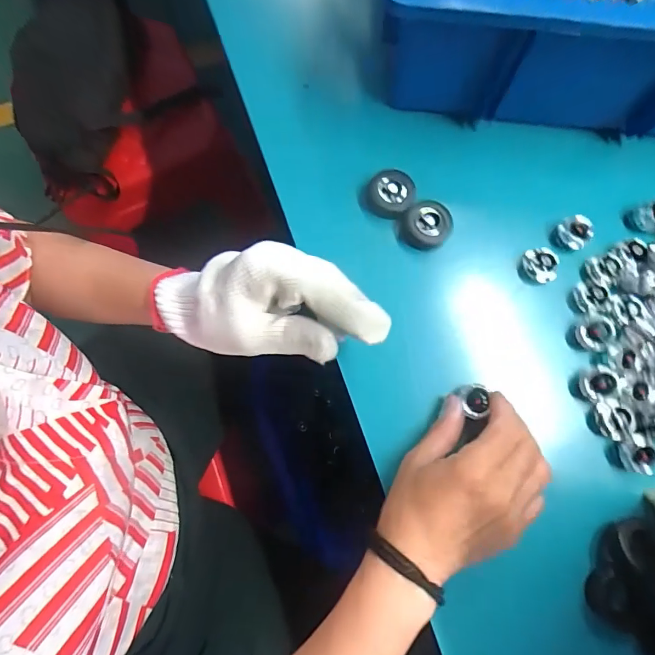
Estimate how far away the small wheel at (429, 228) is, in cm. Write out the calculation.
Endpoints: (398, 226), (453, 226)
Actual size ≈ 4.3 cm
Size in the image = 453 - 398 = 55 px
Focal length ≈ 430 px
Distance = focal length * actual size / size in the image = 430 * 4.3 / 55 = 33.6 cm
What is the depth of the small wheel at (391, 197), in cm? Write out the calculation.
Endpoints: (361, 194), (415, 194)
Actual size ≈ 4.5 cm
Size in the image = 415 - 361 = 54 px
Distance = focal length * actual size / size in the image = 430 * 4.5 / 54 = 35.8 cm
